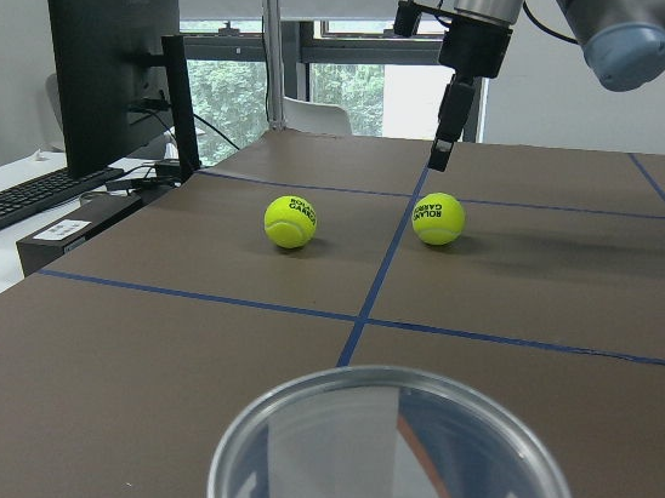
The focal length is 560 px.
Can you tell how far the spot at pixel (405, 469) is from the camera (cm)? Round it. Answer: Its depth is about 16 cm.
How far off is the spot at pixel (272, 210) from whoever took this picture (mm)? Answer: About 724 mm.
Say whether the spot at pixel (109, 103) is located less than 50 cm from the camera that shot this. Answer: Nope.
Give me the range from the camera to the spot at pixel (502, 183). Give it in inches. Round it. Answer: Looks like 39 in.
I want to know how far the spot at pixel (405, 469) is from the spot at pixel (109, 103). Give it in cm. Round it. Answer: That's roughly 94 cm.
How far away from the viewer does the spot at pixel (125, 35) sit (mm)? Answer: The camera is 993 mm from the spot at pixel (125, 35).
